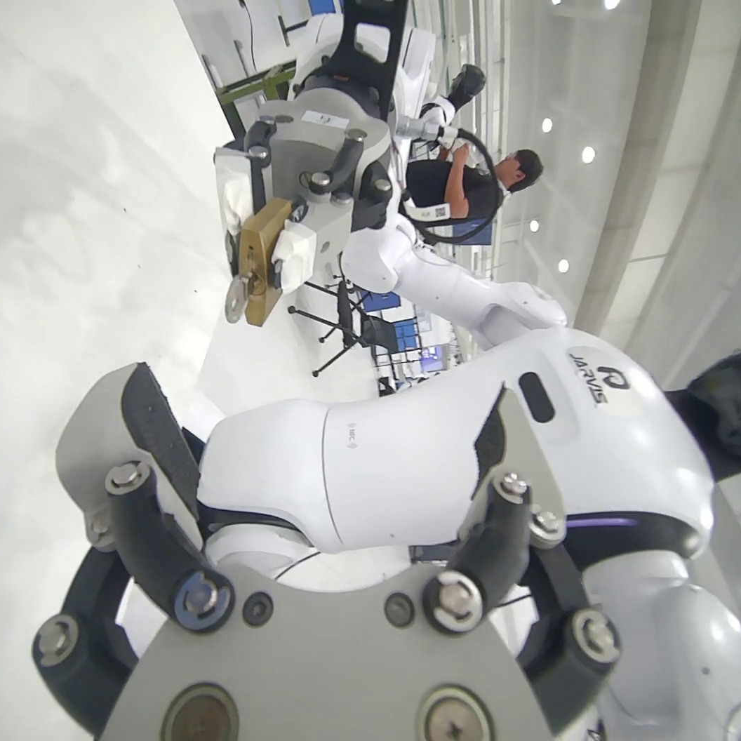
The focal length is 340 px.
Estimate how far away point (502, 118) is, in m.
4.526
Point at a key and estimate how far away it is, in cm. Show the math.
Pixel: (237, 300)
Endpoints: (230, 323), (242, 276)
Apparent span = sqrt((242 - 230)^2 + (323 - 276)^2) = 49 px
True span ≈ 1.8 cm
Distance = focal length * true span / apparent span = 340 * 1.8 / 49 = 12.5 cm
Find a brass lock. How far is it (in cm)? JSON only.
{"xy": [262, 257], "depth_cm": 12.3}
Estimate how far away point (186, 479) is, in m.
0.097
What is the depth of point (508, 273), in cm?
570.0
